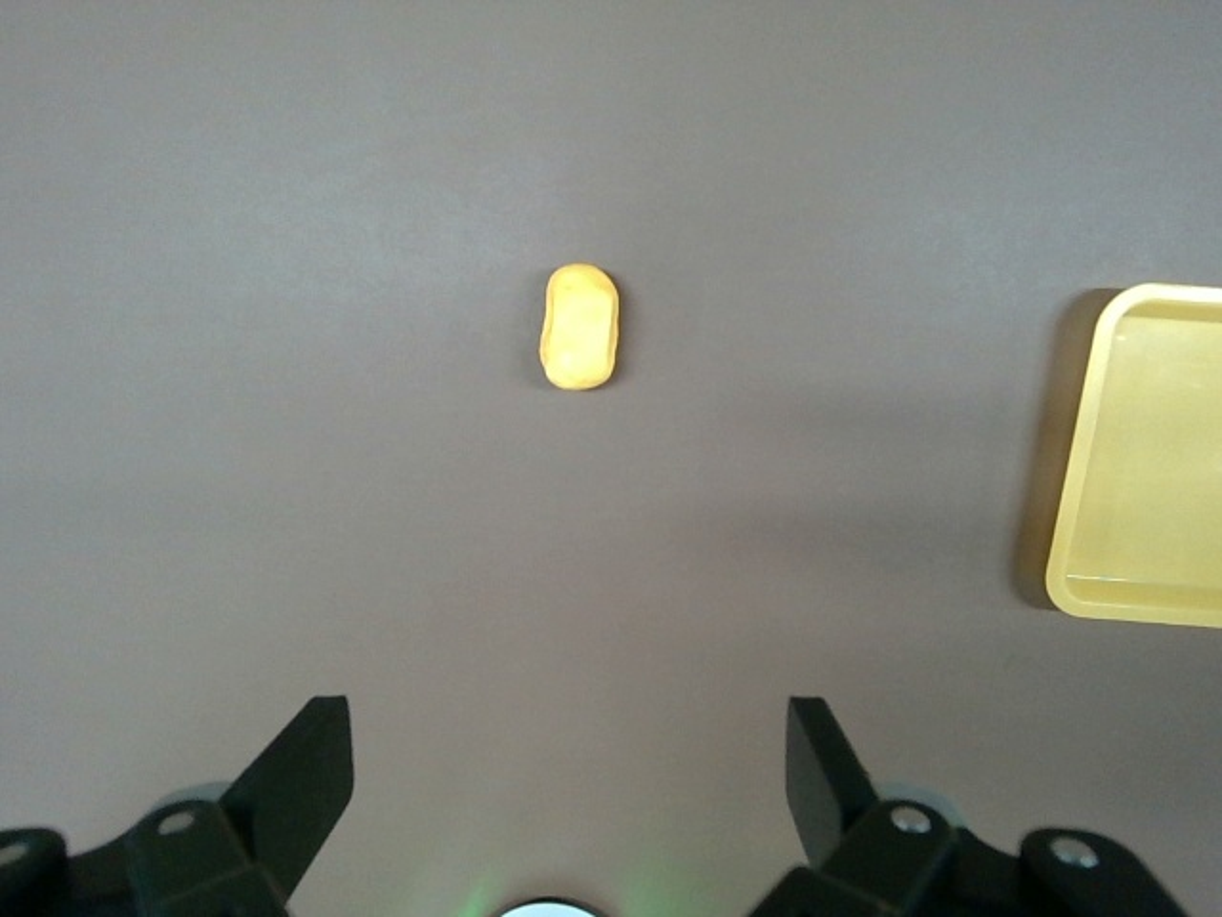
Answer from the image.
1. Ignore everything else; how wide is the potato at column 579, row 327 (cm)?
5.8 cm
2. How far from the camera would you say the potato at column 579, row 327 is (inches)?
21.0 in
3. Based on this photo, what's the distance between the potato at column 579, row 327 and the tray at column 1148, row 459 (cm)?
46.8 cm
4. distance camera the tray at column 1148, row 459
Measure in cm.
59.0 cm
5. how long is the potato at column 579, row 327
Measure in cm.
9.2 cm
